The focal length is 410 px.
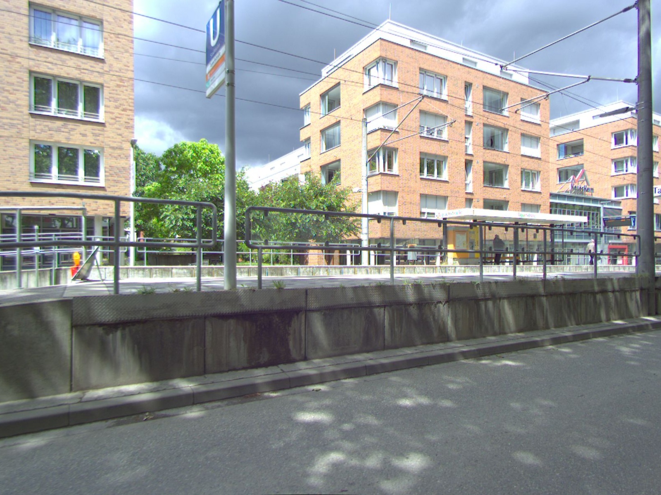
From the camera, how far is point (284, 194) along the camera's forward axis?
22254 mm

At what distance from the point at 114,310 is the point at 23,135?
17.2 metres

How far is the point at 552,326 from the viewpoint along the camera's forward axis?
7.48m

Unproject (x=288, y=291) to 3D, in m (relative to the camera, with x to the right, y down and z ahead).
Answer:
(-0.49, 0.49, 4.70)

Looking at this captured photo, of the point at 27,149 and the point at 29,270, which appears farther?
the point at 27,149

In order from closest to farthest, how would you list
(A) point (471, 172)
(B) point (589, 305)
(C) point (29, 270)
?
1. (B) point (589, 305)
2. (C) point (29, 270)
3. (A) point (471, 172)

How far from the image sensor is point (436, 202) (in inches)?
1155

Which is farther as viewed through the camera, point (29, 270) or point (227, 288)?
point (29, 270)

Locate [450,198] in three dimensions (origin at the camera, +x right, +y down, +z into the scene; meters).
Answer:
(8.56, -3.38, 29.66)

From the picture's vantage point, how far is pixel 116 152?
18035 millimetres

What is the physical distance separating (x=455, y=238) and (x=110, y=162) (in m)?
16.9

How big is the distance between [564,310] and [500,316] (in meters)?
1.91

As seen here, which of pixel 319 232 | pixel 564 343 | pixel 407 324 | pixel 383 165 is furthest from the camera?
pixel 383 165

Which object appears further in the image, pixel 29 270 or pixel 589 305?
pixel 29 270

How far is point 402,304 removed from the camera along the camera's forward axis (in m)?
5.63

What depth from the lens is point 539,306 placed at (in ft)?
24.3

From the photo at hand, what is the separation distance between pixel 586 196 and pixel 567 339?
1611 inches

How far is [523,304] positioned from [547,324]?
27.8 inches

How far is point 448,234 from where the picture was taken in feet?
68.9

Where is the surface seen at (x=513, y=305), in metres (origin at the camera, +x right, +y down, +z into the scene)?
(3.07, 0.95, 6.98)

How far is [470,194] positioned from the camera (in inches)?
1213

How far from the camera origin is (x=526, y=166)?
34945 millimetres

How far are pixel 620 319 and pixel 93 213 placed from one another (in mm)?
19184
